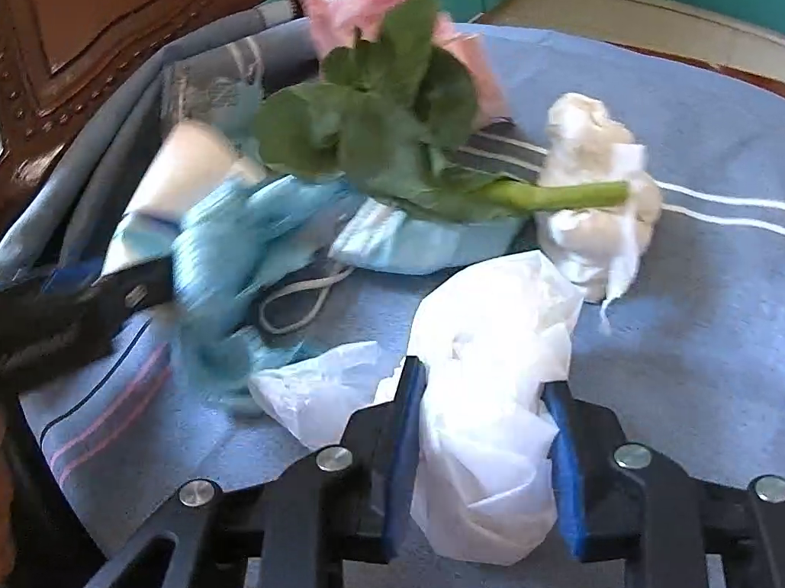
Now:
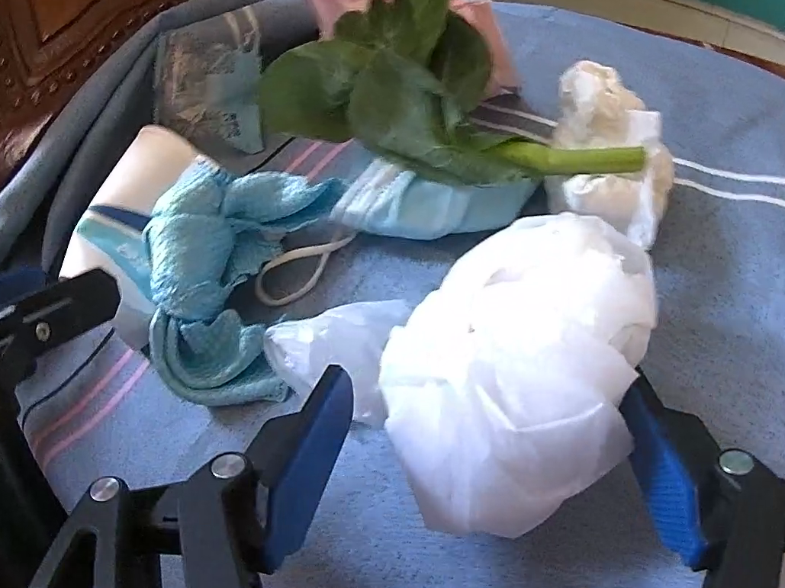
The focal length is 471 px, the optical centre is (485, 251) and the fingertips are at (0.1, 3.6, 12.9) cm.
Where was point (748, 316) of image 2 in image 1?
[731, 342]
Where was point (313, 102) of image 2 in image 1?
[305, 143]
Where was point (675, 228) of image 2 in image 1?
[661, 256]
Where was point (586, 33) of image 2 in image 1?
[581, 56]
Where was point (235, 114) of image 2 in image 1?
[239, 145]
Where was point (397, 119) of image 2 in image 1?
[385, 162]
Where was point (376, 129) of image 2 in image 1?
[365, 172]
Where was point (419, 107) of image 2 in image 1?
[406, 151]
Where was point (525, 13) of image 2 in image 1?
[522, 37]
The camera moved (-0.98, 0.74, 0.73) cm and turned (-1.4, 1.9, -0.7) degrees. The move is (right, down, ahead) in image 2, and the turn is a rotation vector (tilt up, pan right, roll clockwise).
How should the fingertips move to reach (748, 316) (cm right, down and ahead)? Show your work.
Match in image 1: (731, 342)
Lens distortion: too large to triangulate
Depth ≈ 14.7 cm
Right of the camera ≈ 9.3 cm
Down from the camera ≈ 2.3 cm
From the fingertips = (right, down, depth) − fingertips = (9.3, 2.3, 14.7) − (0.1, 3.6, 12.9) = (9.2, -1.3, 1.8) cm
Would closing now pinch that exact spot? no
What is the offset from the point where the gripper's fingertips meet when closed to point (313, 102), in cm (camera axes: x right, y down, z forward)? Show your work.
Match in image 1: (305, 143)
Lens distortion: too large to triangulate
Depth ≈ 15.7 cm
Right of the camera ≈ -6.2 cm
Down from the camera ≈ -5.4 cm
From the fingertips = (right, down, depth) − fingertips = (-6.2, -5.4, 15.7) − (0.1, 3.6, 12.9) = (-6.3, -9.0, 2.8) cm
Would closing now pinch that exact spot? no
